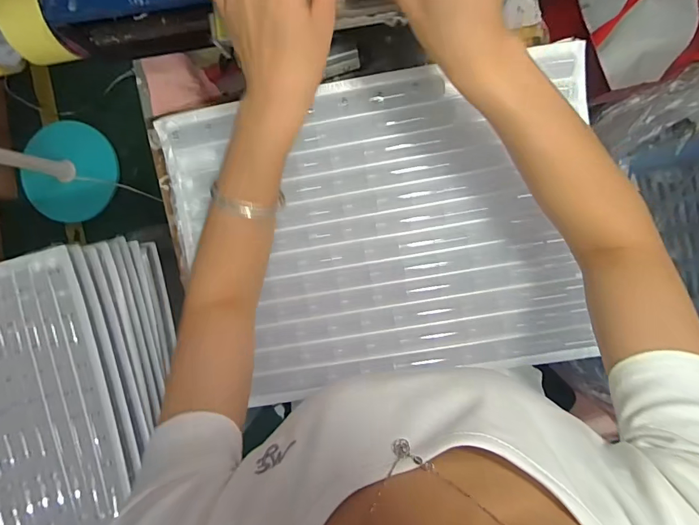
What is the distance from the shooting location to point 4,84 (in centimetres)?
114.2

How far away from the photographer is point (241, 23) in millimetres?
276

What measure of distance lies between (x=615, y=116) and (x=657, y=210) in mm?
190

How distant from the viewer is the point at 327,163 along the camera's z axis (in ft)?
1.490

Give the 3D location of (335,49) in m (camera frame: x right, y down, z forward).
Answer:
(-0.014, -0.213, 0.413)

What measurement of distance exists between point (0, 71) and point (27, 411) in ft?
1.522

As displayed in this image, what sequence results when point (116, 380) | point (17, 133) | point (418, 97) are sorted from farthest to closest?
point (17, 133) > point (116, 380) > point (418, 97)

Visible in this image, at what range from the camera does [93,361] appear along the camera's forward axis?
61.8 centimetres

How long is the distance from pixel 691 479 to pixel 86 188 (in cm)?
133.7

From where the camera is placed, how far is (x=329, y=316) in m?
0.471

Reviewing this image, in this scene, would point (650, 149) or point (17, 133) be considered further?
point (17, 133)

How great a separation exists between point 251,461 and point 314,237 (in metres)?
0.254

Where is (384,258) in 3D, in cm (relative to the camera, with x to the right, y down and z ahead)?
(3.9, -0.4, 45.8)

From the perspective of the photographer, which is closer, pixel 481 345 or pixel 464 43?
pixel 464 43

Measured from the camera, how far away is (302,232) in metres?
0.461

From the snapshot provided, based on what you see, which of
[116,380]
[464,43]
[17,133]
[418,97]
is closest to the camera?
[464,43]

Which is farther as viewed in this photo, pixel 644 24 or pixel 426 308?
pixel 644 24

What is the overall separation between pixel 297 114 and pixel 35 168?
3.557ft

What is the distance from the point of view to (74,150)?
112.9 cm

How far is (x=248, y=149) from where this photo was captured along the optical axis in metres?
0.306

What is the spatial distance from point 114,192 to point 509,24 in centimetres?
107.6

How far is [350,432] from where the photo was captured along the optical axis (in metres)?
0.255

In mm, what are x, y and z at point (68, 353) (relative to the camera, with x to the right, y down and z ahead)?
(-415, 134, 611)
